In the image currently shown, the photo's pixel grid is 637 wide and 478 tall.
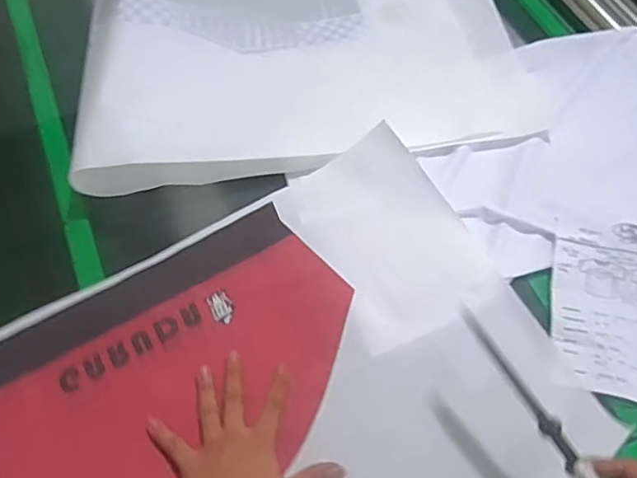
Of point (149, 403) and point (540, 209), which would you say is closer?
point (149, 403)

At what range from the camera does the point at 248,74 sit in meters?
0.753

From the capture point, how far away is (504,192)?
698 mm

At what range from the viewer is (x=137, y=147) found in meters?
0.663

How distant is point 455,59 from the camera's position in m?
0.806

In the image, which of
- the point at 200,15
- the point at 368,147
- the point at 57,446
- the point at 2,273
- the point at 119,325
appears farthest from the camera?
the point at 2,273

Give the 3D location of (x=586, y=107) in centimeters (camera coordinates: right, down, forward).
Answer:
(33.7, -16.7, 73.4)

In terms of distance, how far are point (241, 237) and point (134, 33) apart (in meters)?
0.299

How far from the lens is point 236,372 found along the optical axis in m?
0.597

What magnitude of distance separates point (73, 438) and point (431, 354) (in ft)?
1.204

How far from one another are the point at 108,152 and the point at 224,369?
278 millimetres

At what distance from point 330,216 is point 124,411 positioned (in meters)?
0.303

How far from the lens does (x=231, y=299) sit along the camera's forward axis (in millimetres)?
640

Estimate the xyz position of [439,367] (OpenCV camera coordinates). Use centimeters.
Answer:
(12.4, 13.1, 60.8)

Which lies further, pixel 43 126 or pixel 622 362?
pixel 43 126

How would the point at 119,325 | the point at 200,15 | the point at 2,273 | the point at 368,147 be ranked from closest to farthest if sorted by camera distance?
the point at 119,325 < the point at 368,147 < the point at 200,15 < the point at 2,273

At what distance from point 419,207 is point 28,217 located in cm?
65.3

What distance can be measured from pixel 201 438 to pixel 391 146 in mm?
377

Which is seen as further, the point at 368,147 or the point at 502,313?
the point at 368,147

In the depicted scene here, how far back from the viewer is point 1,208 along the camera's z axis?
0.933m

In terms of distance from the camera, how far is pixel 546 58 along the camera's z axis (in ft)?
2.591

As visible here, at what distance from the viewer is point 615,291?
0.648 meters

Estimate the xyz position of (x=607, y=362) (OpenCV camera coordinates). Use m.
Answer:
(0.295, 0.125, 0.610)
